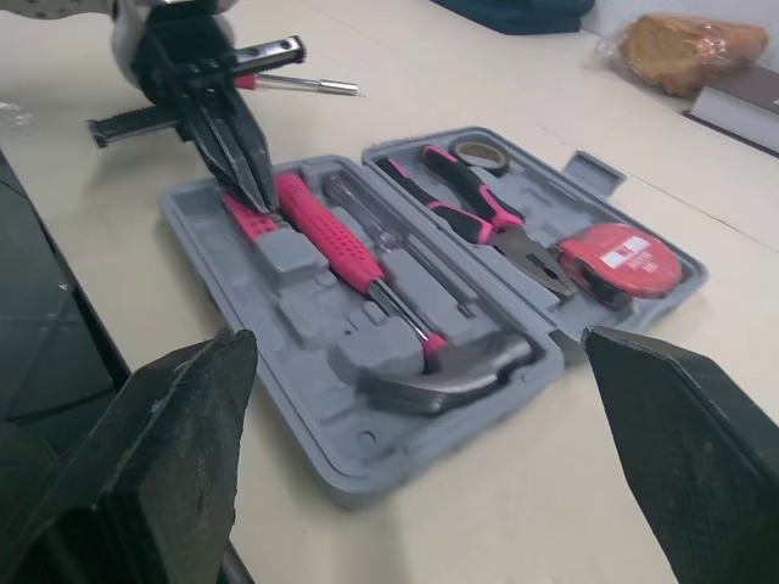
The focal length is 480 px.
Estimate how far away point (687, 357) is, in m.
0.071
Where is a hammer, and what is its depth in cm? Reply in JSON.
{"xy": [464, 376], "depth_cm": 19.7}
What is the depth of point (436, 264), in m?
0.255
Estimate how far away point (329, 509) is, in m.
0.170
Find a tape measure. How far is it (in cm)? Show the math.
Location: (615, 260)
Endpoints: (585, 231), (658, 297)
Span in the image = sqrt((658 - 585)^2 + (297 - 231)^2) = 98 px
Actual span ≈ 5.6 cm
Depth = focal length * actual span / span in the image = 480 * 5.6 / 98 = 27.4 cm
